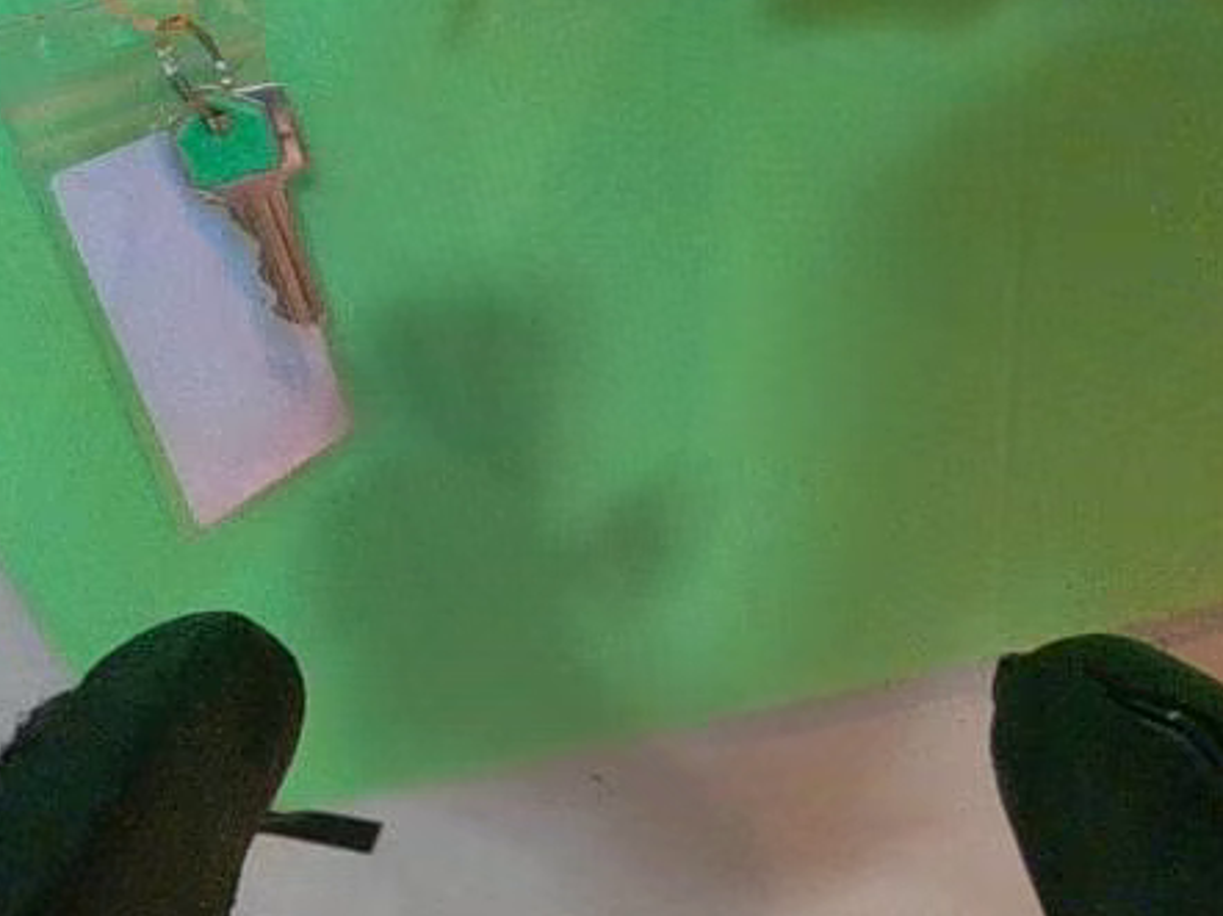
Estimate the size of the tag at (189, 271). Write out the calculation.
Actual size ≈ 7.9 cm
Edges: (134, 142), (278, 478)
Size in the image = √((278 - 134)² + (478 - 142)²) = 366 px
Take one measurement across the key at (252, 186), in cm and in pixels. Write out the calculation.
Actual size ≈ 4.8 cm
Edges: (226, 95), (290, 318)
Size in the image = √((290 - 226)² + (318 - 95)²) = 232 px
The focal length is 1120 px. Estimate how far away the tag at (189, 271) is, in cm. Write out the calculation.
Distance from the camera = focal length · actual size / size in the image = 1120 · 7.9 / 366 = 24.2 cm
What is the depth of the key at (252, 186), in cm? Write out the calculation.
Distance from the camera = focal length · actual size / size in the image = 1120 · 4.8 / 232 = 23.2 cm
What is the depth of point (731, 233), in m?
0.28
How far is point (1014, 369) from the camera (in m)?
0.31
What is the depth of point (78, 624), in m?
0.33
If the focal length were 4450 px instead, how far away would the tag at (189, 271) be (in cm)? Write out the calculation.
Distance from the camera = focal length · actual size / size in the image = 4450 · 7.9 / 366 = 96.1 cm
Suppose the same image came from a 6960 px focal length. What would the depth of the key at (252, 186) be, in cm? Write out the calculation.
Distance from the camera = focal length · actual size / size in the image = 6960 · 4.8 / 232 = 144.0 cm
